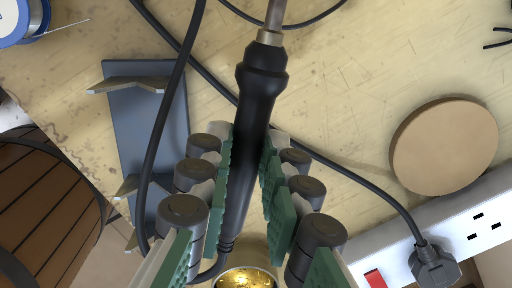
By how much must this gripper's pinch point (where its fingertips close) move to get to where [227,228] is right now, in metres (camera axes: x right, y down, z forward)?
(-0.011, 0.038, 0.023)

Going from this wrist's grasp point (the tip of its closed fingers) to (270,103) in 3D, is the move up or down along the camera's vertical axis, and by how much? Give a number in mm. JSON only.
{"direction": "up", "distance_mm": 27}

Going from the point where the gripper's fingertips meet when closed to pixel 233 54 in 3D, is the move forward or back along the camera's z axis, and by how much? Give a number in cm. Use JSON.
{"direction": "forward", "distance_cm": 8.8}

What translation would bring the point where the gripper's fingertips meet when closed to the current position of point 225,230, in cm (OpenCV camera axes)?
(-1.2, 3.9, 2.3)

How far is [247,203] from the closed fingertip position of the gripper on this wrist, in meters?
0.03

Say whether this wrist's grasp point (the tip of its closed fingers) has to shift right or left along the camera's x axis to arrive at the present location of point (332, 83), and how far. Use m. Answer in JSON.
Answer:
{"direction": "right", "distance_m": 0.066}

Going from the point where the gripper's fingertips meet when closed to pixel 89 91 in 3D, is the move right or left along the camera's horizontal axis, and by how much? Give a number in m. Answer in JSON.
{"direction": "left", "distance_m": 0.098}

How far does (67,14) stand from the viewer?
22.1cm

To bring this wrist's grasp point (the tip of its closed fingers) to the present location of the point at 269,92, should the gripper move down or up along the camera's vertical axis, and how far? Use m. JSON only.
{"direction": "up", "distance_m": 0.031}

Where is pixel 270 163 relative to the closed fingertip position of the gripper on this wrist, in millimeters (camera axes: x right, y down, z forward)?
(11, 0, -14)

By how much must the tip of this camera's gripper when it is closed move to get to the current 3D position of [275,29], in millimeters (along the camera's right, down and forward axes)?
(13, -57, -16)

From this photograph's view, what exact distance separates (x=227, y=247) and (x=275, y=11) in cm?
12.8

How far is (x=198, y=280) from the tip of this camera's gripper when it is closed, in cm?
9.7

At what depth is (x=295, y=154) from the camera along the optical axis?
13.8cm

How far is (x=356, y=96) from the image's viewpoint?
0.839 ft

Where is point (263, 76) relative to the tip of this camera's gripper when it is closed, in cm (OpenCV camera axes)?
(0.8, -3.7, -1.6)

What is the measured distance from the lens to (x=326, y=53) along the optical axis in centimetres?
24.1

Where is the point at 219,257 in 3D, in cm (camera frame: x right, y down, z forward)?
(-2.2, 6.8, 18.9)
